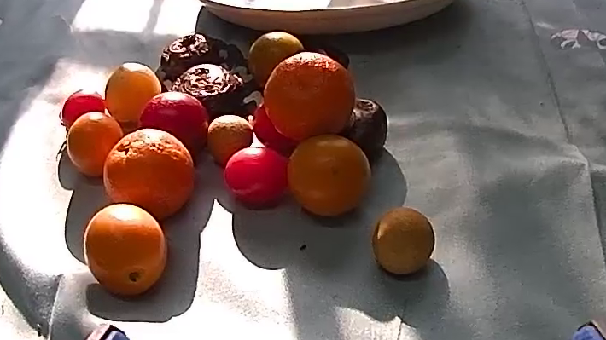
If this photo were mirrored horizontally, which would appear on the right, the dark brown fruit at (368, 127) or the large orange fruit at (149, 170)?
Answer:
The large orange fruit
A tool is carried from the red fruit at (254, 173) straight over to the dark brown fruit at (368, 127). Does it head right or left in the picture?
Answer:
Right
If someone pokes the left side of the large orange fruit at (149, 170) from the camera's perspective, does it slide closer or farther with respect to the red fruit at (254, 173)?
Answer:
Closer
